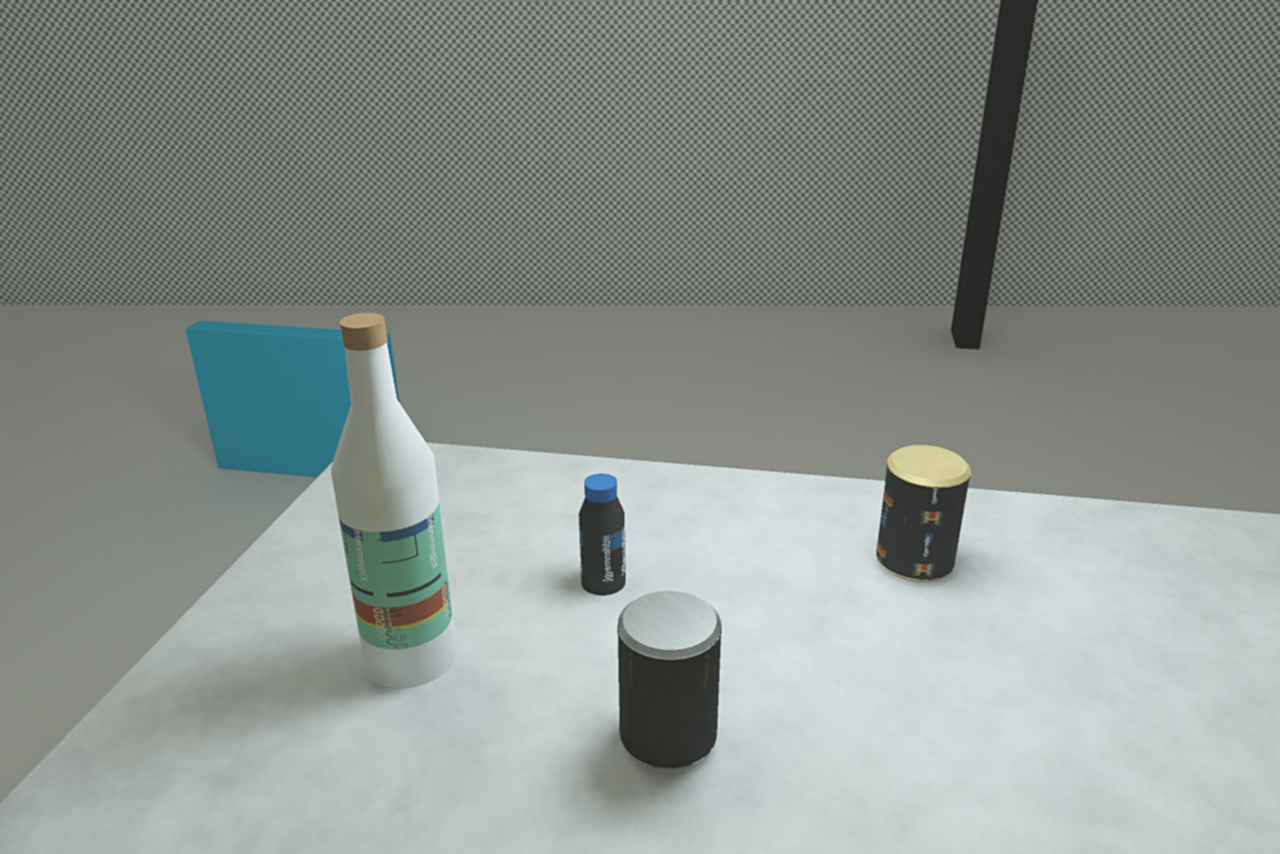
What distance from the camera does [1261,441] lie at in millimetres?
2553

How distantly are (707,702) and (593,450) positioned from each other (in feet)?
6.13

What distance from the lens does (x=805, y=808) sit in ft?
2.16

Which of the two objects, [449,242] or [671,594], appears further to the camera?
[449,242]

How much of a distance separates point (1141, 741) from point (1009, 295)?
3.04m

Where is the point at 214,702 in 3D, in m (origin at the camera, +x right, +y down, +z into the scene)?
(-0.338, 0.219, 0.756)

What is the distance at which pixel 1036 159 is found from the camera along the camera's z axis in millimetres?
3280

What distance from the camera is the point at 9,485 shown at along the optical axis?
7.807 feet

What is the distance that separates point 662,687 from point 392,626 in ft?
0.74

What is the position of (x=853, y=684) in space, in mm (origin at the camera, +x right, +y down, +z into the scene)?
(173, 208, 770)

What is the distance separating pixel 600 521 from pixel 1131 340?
2.93 meters

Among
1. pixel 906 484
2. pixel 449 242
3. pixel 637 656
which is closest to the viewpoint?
pixel 637 656

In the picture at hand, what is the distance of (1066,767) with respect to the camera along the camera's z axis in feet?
2.27

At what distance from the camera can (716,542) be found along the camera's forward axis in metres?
0.95

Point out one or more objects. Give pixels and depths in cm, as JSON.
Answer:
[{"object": "can", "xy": [922, 512], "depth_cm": 85.6}]

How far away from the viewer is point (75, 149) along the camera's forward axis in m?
3.33

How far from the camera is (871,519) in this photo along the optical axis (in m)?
0.99

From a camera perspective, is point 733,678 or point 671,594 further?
point 733,678
